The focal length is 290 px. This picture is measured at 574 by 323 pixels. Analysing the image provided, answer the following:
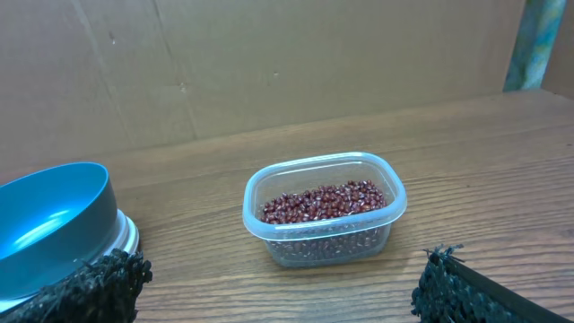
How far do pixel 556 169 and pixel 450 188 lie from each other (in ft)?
0.47

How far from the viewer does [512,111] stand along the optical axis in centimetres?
53.6

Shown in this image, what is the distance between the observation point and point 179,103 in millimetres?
606

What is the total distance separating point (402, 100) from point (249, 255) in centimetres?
47.9

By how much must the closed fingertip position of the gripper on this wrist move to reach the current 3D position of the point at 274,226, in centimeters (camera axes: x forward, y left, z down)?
(16.6, 0.8, 2.4)

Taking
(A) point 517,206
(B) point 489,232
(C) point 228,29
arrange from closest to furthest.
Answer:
(B) point 489,232
(A) point 517,206
(C) point 228,29

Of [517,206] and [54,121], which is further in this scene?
[54,121]

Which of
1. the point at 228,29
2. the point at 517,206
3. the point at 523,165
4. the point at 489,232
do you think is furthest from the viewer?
the point at 228,29

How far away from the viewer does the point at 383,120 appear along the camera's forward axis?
58.5 cm

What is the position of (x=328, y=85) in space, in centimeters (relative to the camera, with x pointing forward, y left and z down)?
(60.2, -9.1, -15.4)

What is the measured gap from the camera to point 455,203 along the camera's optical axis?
1.151 ft

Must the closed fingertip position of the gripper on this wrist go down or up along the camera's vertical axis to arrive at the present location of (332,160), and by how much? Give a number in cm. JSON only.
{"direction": "up", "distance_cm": 3.5}

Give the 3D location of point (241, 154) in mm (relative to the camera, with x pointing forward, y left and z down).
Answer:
(549, 81, -10)

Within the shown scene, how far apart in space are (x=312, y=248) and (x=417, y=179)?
20.8 cm

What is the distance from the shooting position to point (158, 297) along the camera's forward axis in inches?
11.82

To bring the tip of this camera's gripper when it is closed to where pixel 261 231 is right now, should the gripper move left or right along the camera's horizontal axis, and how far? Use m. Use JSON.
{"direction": "left", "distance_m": 0.021}

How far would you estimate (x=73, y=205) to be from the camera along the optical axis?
14.78 inches

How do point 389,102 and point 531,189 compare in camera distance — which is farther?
point 389,102

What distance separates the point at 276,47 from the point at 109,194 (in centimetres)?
39.4

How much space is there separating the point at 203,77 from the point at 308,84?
0.703 feet

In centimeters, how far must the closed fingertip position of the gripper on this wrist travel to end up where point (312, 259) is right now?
20.7

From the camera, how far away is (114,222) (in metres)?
0.33

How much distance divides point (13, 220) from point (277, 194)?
316mm

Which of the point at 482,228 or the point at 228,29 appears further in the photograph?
the point at 228,29

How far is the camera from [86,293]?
69mm

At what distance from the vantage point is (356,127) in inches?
22.61

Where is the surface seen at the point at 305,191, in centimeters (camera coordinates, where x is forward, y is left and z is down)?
(35.9, -2.6, 3.9)
